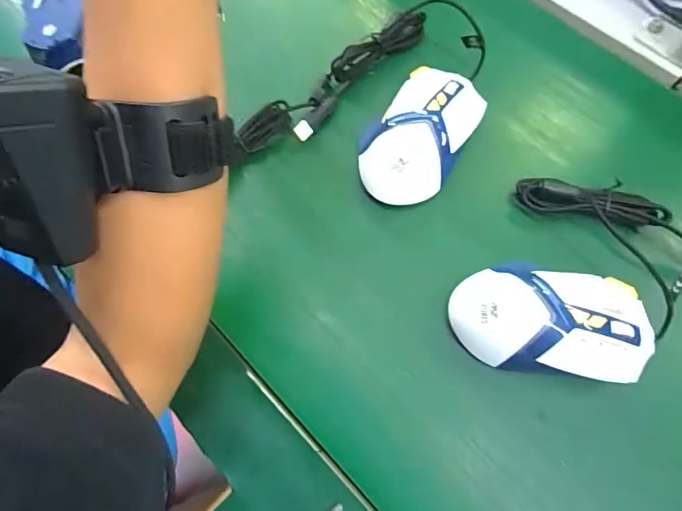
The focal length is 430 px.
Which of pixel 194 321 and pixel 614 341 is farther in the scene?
pixel 614 341

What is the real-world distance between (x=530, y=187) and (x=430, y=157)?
0.265 feet

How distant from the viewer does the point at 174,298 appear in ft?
0.66

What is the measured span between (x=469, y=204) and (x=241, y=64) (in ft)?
1.01

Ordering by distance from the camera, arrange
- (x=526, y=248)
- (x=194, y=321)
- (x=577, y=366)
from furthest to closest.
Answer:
(x=526, y=248)
(x=577, y=366)
(x=194, y=321)

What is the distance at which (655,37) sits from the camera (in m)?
0.37

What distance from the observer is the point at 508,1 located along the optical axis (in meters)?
0.39

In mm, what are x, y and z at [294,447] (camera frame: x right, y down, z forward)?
(-29, 118, 263)

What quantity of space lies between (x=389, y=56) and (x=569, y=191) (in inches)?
7.37

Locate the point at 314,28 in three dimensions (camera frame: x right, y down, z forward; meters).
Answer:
(-0.028, -0.246, 0.461)

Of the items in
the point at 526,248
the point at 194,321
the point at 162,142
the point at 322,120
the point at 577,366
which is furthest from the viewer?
the point at 322,120

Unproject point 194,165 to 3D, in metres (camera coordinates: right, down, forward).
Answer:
(-0.060, -0.037, 0.177)

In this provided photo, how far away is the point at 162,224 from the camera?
187 mm

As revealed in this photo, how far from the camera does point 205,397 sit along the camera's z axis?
0.27 meters

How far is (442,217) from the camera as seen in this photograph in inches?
12.61

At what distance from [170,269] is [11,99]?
0.09 meters

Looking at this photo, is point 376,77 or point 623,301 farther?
point 376,77

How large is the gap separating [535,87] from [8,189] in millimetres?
371

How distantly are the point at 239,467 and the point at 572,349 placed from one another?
21.1cm

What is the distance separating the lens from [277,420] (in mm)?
269

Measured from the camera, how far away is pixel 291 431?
266 mm

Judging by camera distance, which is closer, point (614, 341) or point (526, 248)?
point (614, 341)

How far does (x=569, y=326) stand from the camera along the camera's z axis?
0.25 meters
